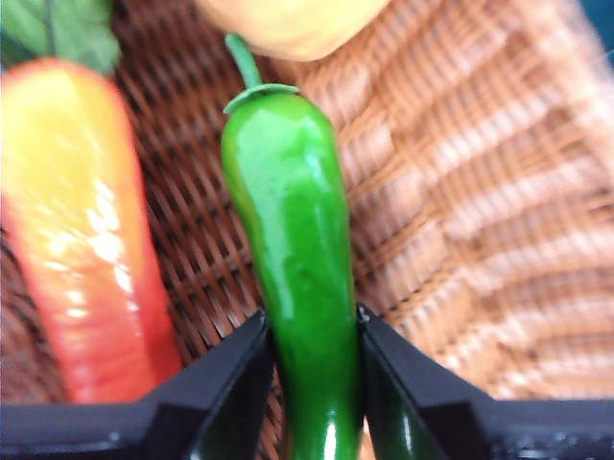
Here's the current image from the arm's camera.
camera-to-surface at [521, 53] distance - 12.5 centimeters
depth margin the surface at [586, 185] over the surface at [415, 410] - 4.2 centimeters
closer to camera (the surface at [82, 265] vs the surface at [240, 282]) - the surface at [82, 265]
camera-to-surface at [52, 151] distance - 12.3 centimeters
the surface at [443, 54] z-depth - 13.7 centimeters
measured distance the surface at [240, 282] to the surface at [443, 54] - 10.4 centimeters
